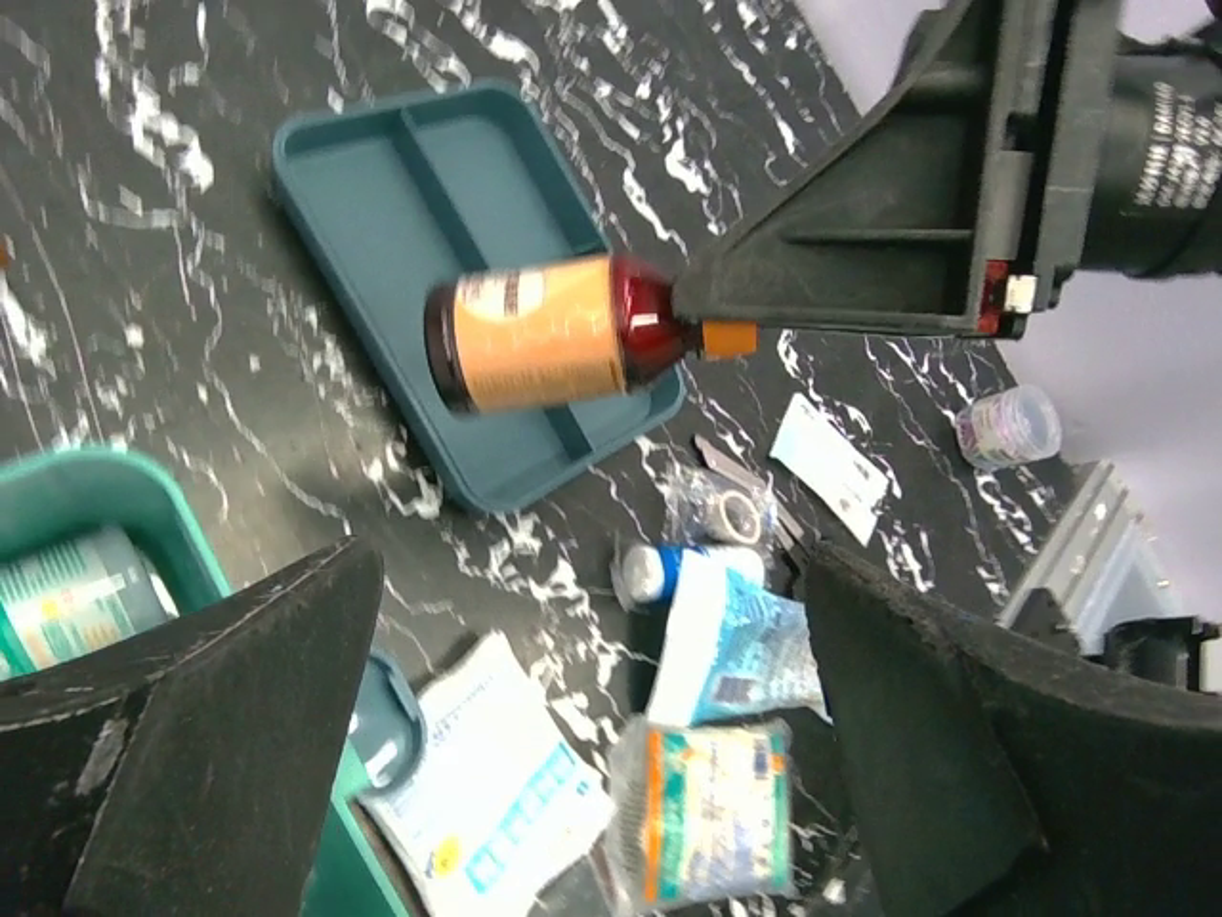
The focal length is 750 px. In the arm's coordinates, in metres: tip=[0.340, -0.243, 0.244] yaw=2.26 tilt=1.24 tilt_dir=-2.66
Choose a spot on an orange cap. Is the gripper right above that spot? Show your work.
Orange cap: at (728, 339)
Where the gripper would land: (333, 639)
Error right in the image ≈ 0.060 m
Error up in the image ≈ 0.075 m
Image right, in the arm's axes = (cos(yaw), sin(yaw)) = (cos(2.26), sin(2.26)) = (-0.636, 0.772)
Image up, in the arm's axes = (-sin(yaw), cos(yaw)) = (-0.772, -0.636)
Move = error right × image right + error up × image up = 0.060 × (-0.636, 0.772) + 0.075 × (-0.772, -0.636) = (-0.096, -0.001) m
New position = tip + move = (0.340, -0.243) + (-0.096, -0.001) = (0.244, -0.244) m
Length of the move = √((-0.096)² + (-0.001)²) = 0.096 m
Lined up (within 0.02 m)? 0.096 ≥ 0.02, so no
